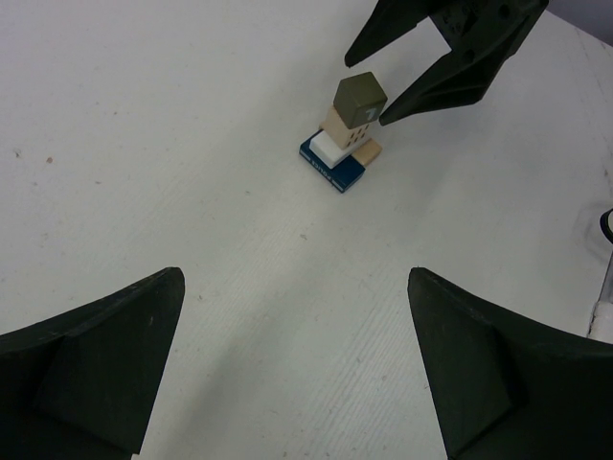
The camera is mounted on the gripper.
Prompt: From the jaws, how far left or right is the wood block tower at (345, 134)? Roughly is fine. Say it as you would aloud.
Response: right: four centimetres

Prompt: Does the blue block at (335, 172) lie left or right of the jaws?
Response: right

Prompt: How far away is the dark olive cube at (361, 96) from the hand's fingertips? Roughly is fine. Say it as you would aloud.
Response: twenty centimetres

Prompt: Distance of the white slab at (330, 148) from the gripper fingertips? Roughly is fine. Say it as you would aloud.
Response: twenty-two centimetres

